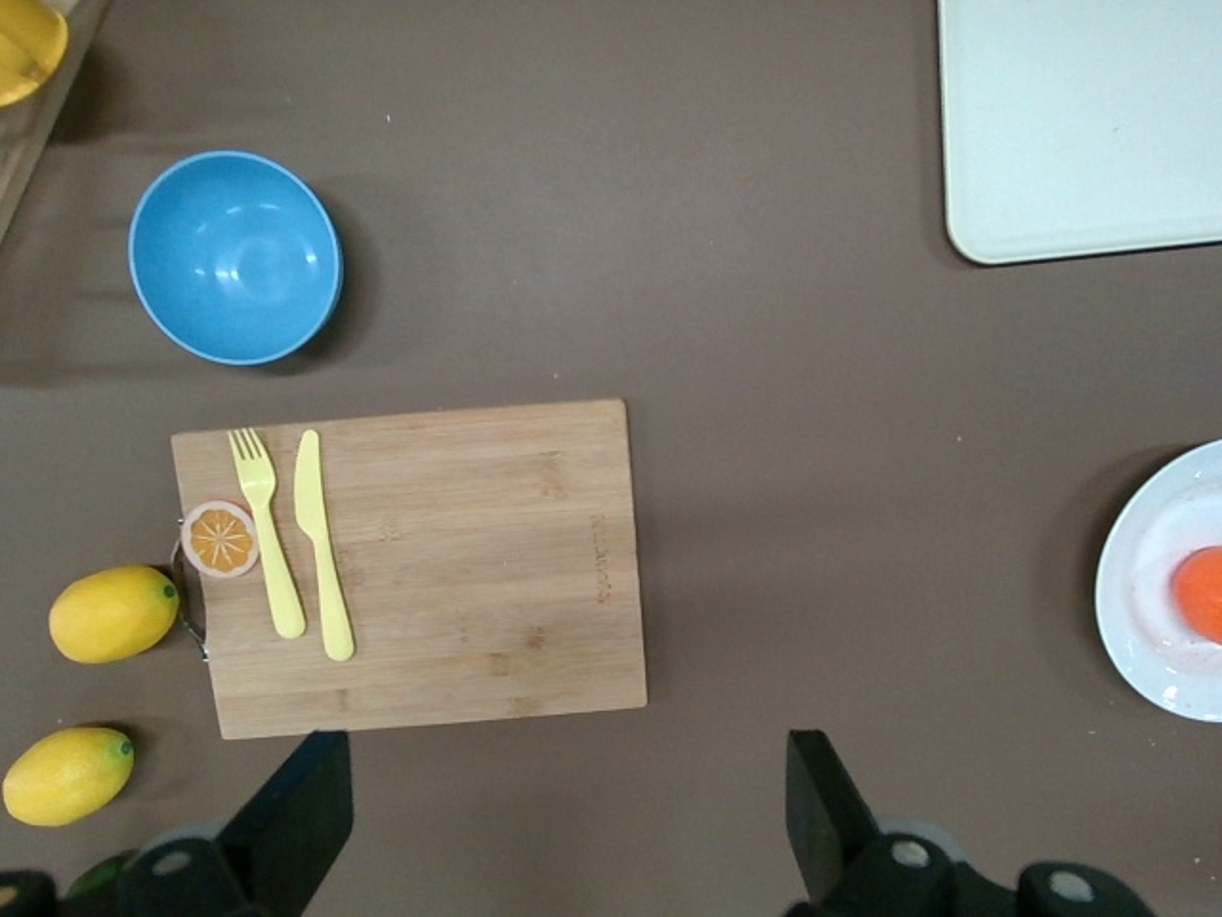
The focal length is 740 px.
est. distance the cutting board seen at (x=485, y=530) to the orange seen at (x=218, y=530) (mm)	195
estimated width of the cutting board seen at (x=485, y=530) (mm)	325
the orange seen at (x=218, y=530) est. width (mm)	55
